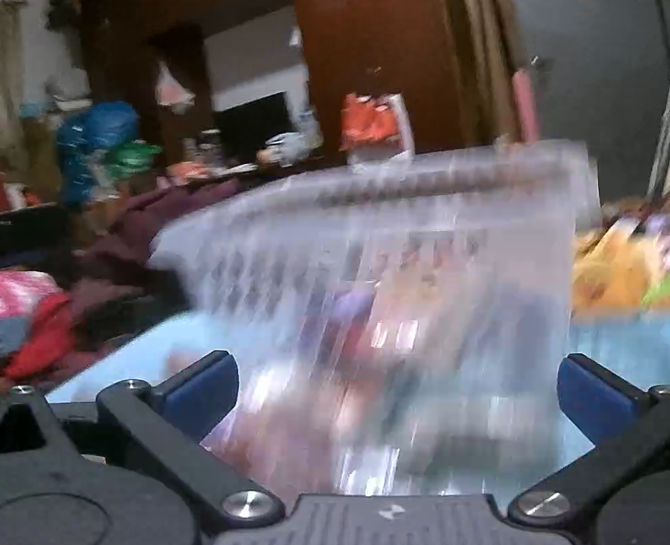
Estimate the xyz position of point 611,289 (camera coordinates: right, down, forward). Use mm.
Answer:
(489, 37, 800)

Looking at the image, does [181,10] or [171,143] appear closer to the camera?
[181,10]

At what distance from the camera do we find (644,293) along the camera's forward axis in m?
0.750

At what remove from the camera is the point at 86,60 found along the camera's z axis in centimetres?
323.8

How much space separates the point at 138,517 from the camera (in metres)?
0.054

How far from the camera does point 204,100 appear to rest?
3354 millimetres

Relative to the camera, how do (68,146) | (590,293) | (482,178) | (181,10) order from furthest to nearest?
(68,146) → (181,10) → (590,293) → (482,178)

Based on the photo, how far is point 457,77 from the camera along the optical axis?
2183 mm

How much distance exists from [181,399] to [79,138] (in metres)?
3.480

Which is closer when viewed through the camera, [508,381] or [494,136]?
[508,381]

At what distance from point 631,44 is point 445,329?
8.233 ft

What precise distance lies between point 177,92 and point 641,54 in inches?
110.21

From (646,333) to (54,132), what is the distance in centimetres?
370.9

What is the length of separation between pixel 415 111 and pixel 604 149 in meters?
0.995

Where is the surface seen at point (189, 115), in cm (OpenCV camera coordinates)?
(-102.0, -105.4, 324.7)

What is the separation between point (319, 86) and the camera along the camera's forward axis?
249.7cm

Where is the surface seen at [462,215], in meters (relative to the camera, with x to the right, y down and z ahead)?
(0.057, -0.025, 0.219)

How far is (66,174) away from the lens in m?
3.099

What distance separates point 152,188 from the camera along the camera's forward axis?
3.073m

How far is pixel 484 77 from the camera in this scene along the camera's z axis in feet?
7.822

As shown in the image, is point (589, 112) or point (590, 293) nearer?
point (590, 293)

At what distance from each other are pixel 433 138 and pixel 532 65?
2.174ft

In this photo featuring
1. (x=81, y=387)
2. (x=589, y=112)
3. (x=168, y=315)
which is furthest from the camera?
(x=589, y=112)
